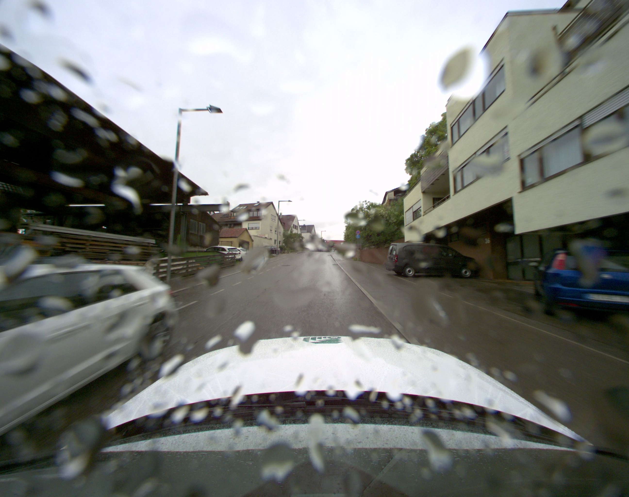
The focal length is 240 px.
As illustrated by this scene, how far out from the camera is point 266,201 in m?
53.5

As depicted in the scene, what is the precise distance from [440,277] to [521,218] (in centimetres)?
497

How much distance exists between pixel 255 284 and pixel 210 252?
892 cm

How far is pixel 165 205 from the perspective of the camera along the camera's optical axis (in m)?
19.5

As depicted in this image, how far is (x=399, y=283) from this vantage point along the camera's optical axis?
30.8 feet

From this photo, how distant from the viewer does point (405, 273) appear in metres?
12.3

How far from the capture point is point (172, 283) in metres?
3.91

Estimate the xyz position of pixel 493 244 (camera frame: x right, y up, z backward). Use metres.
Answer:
(8.94, 0.10, -12.03)

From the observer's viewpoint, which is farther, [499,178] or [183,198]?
[183,198]

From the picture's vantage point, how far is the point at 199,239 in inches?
931

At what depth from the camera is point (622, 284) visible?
4.33 meters

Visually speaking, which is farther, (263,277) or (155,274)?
(263,277)

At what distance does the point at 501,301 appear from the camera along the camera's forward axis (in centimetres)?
638

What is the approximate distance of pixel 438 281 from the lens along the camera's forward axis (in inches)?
402

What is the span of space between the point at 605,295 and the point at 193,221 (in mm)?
25775

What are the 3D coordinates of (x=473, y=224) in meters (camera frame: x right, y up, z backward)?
(8.87, 1.29, -13.54)

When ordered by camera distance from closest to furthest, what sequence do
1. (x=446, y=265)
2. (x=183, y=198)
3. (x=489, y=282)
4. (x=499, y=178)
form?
(x=499, y=178), (x=489, y=282), (x=446, y=265), (x=183, y=198)

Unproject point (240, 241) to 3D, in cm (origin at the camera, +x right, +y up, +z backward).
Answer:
(-1031, 76, -3110)

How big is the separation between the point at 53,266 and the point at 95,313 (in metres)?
0.78

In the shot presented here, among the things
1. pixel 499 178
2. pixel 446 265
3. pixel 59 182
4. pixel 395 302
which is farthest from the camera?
pixel 59 182

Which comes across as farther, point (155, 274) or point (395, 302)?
point (395, 302)

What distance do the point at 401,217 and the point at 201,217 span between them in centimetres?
2064

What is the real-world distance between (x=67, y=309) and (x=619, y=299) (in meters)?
8.25
